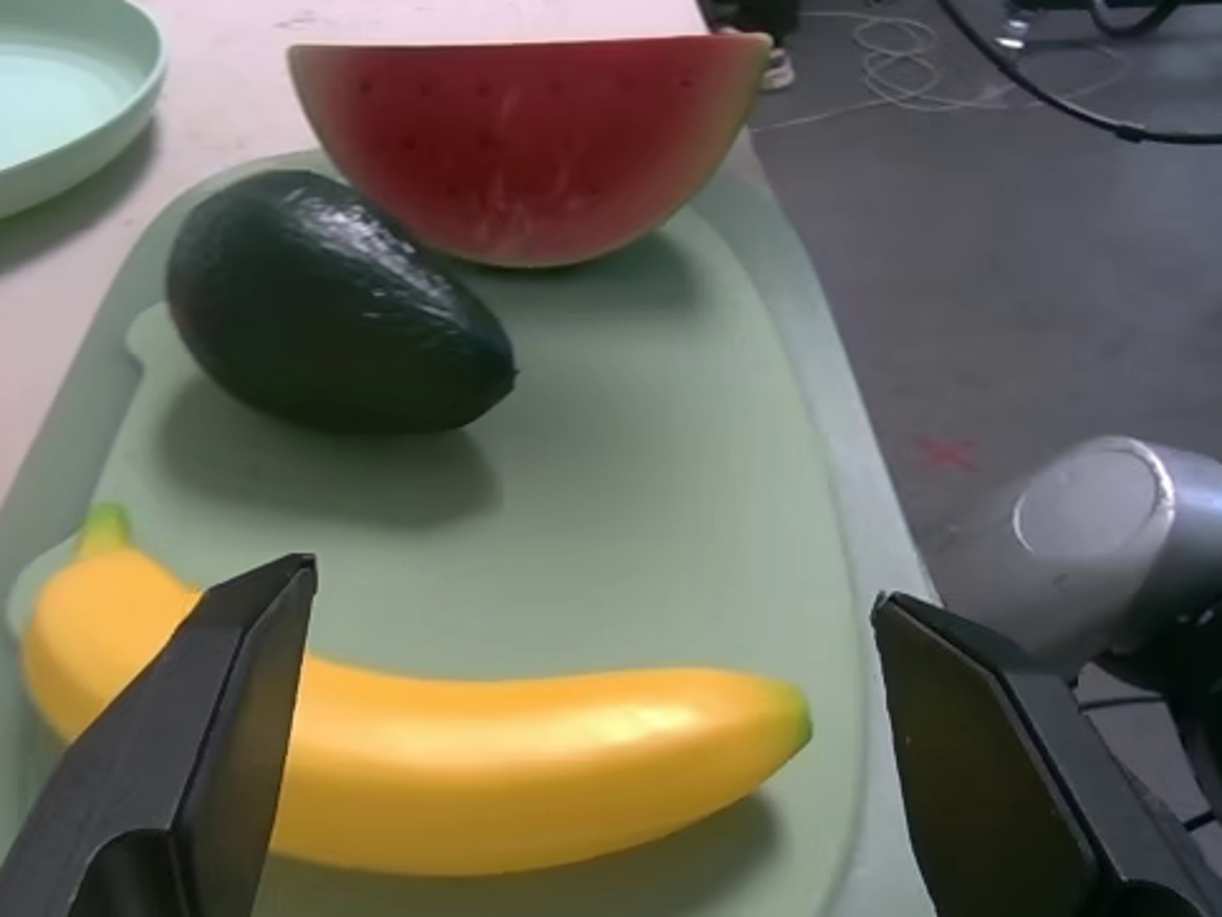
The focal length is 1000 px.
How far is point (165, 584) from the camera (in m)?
0.192
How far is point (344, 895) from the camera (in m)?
0.179
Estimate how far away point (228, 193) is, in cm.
22.8
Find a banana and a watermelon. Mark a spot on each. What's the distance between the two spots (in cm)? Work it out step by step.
Banana: at (448, 779), depth ≈ 15.6 cm
Watermelon: at (521, 155), depth ≈ 25.3 cm
Gap across the image ≈ 13.8 cm
Depth gap = 25.3 - 15.6 = 9.7 cm
Total distance = sqrt(gap across the image^2 + depth gap^2) = sqrt(13.8^2 + 9.7^2) = 16.9 cm
